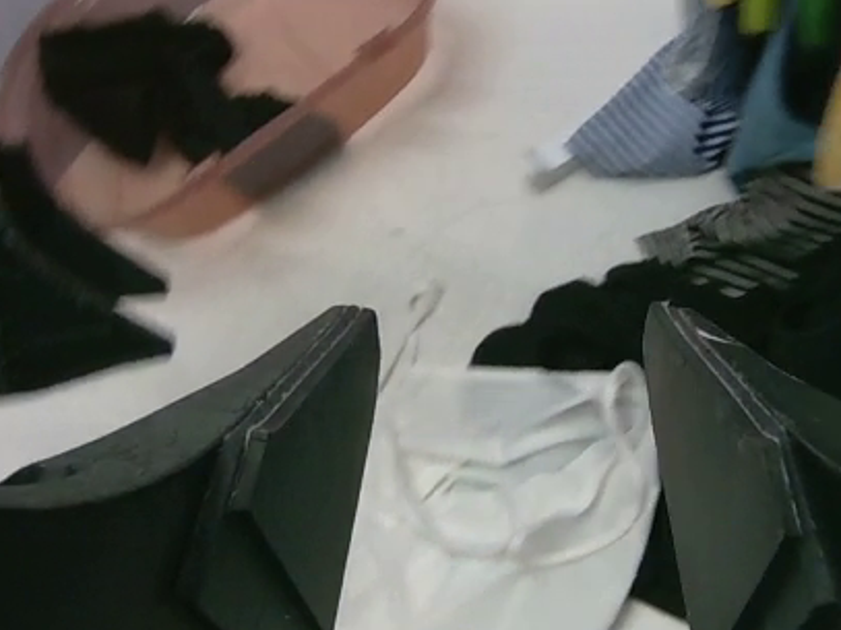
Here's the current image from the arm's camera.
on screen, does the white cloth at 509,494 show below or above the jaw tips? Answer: Below
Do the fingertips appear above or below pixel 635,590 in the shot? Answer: Above
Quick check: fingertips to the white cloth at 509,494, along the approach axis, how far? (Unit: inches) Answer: Approximately 4.7 in
